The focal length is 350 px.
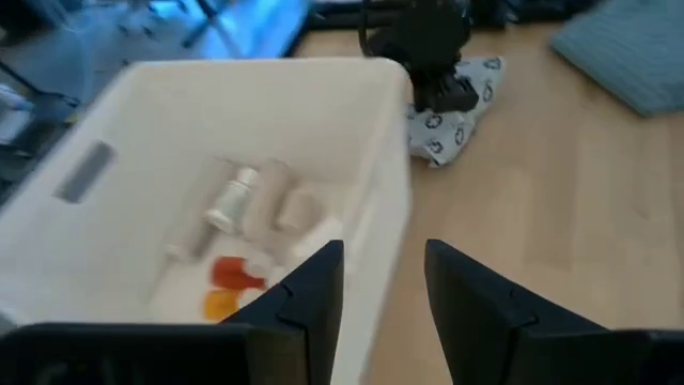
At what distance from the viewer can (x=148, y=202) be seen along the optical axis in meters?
0.482

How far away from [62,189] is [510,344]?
0.480 m

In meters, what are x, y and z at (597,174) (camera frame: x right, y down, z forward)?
(0.317, -0.026, 0.429)

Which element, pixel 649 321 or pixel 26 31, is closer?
pixel 649 321

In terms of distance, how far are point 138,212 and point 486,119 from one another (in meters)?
0.517

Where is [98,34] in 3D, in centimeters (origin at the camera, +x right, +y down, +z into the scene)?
(-237.4, -155.3, 329.9)

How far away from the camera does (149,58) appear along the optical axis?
9.125 ft

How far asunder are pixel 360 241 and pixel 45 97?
345.2 cm

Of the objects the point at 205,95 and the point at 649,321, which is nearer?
the point at 649,321

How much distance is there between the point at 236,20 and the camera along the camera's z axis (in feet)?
9.052

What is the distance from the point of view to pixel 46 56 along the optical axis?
3330mm

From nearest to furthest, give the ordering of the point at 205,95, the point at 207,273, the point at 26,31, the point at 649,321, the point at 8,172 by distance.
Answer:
the point at 649,321, the point at 205,95, the point at 207,273, the point at 8,172, the point at 26,31

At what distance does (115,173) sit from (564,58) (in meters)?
0.672

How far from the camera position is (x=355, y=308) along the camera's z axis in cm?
30.4

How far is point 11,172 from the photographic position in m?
2.418

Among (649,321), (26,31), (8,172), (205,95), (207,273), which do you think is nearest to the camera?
(649,321)

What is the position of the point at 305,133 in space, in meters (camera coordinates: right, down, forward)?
(-0.050, -0.078, 0.433)

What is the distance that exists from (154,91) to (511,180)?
490 millimetres

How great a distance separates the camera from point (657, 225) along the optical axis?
381mm

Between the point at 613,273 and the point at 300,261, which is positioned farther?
the point at 300,261

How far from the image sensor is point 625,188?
0.410m

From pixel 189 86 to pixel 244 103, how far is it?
0.245ft

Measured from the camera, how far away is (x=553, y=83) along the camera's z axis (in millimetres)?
519
